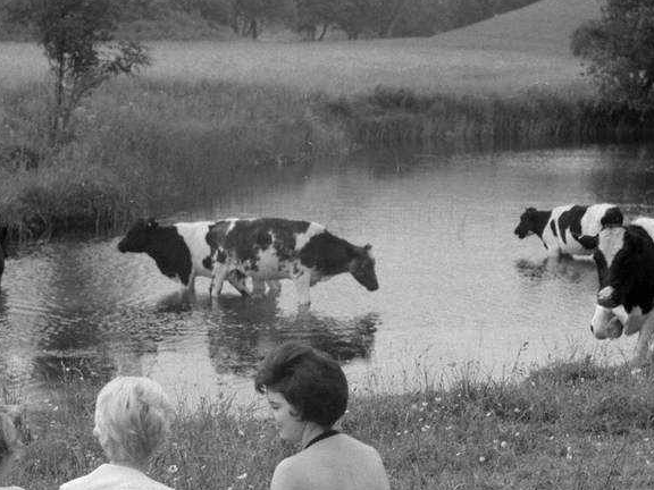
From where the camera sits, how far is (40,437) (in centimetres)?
913

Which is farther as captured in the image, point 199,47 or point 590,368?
point 199,47

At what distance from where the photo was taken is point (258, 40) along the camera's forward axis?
35.7 meters

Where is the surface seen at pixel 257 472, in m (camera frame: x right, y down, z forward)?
(-0.38, 1.24, 7.67)

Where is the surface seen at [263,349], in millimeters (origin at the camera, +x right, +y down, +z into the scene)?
(-655, 1089, 14648)

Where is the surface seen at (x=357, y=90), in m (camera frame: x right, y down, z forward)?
(0.75, -3.88, 35.57)

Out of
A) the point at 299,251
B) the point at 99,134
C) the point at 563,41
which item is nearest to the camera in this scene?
the point at 299,251

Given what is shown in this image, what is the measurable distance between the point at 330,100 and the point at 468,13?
19.3 m

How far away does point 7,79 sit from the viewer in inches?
1049

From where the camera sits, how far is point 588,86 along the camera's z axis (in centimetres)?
4078

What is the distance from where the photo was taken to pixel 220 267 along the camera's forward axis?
17.5 m

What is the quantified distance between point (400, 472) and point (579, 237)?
42.6ft

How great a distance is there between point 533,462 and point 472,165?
80.2 ft

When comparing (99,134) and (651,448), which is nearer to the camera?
(651,448)

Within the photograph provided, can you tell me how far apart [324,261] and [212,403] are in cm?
646

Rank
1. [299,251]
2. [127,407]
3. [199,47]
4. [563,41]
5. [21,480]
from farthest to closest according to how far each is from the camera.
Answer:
[563,41] → [199,47] → [299,251] → [21,480] → [127,407]

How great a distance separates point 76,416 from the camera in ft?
32.8

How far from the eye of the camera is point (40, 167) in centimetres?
2290

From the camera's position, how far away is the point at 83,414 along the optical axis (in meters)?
10.4

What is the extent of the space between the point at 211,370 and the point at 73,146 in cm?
1122

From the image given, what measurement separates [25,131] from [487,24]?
3283cm

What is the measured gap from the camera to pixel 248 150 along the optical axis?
29.4 m

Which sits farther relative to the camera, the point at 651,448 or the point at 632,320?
the point at 632,320
